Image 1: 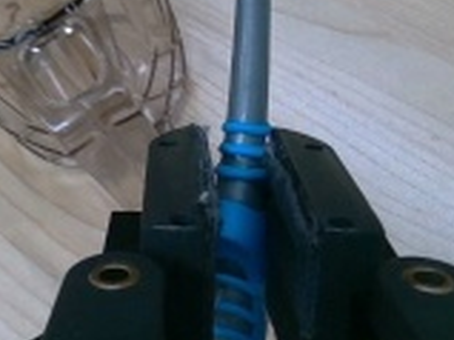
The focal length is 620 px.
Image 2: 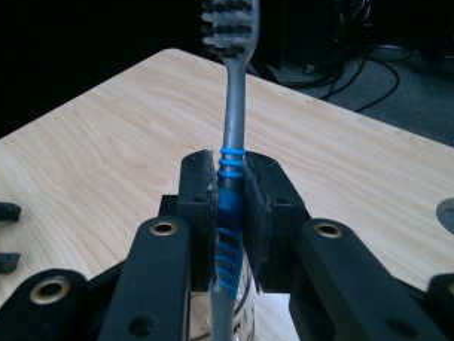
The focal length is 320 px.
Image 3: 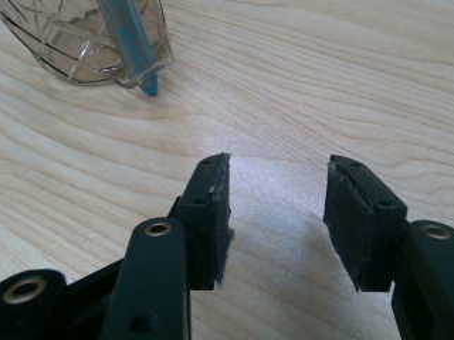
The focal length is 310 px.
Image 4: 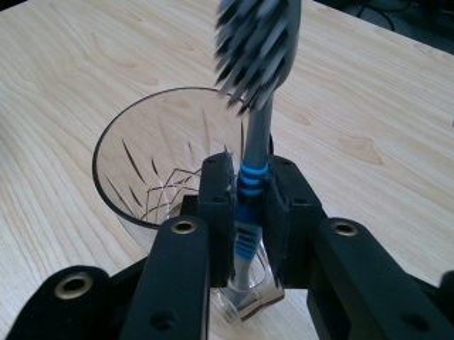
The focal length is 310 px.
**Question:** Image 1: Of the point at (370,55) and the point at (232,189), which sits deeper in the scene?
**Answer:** the point at (370,55)

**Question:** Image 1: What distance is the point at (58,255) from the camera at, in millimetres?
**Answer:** 213 mm

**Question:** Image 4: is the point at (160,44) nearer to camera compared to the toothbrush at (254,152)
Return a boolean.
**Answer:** false

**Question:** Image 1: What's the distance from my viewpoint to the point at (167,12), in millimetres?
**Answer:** 194 mm

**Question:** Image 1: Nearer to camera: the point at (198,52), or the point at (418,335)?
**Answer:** the point at (418,335)

